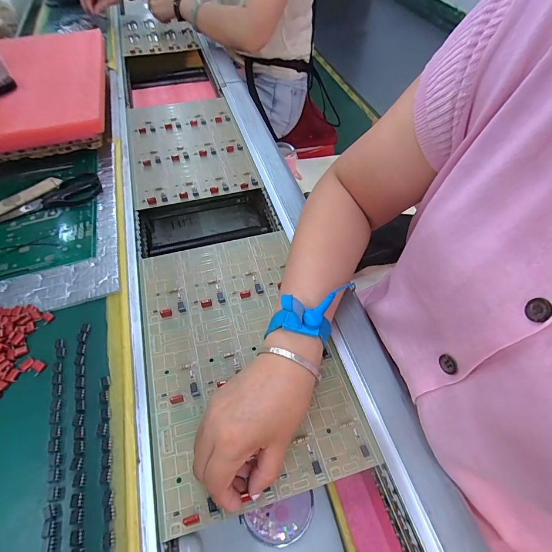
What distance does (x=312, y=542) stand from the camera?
323 mm

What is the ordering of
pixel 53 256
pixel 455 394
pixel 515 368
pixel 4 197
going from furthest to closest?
pixel 4 197 → pixel 53 256 → pixel 455 394 → pixel 515 368

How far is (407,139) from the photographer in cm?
29.5

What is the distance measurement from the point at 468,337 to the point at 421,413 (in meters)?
0.083

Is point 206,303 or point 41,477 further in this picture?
point 206,303

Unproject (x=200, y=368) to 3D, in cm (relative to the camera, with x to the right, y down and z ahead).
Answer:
(-7.5, 9.3, 33.8)

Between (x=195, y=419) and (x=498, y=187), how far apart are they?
30.0 cm

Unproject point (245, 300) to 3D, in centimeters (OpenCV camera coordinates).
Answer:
(-3.5, 2.9, 38.6)

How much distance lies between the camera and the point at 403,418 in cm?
30.8

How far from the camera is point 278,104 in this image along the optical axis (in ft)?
3.288

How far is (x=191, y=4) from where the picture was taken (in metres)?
0.741

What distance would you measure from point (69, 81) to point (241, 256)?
0.408 metres

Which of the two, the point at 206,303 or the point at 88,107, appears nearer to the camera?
the point at 206,303

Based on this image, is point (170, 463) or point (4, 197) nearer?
point (170, 463)

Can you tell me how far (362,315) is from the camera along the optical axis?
0.370 meters

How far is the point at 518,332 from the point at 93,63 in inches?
27.17

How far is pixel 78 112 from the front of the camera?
47.0 cm

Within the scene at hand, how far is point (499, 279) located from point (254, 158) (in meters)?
0.417

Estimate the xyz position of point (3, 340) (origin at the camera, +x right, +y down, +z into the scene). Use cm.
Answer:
(-26.8, 6.4, 33.2)

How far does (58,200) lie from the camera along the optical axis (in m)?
0.448

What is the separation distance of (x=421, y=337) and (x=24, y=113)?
0.588 meters

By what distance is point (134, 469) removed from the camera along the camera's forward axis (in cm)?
27.4

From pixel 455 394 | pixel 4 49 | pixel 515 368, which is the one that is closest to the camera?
pixel 515 368
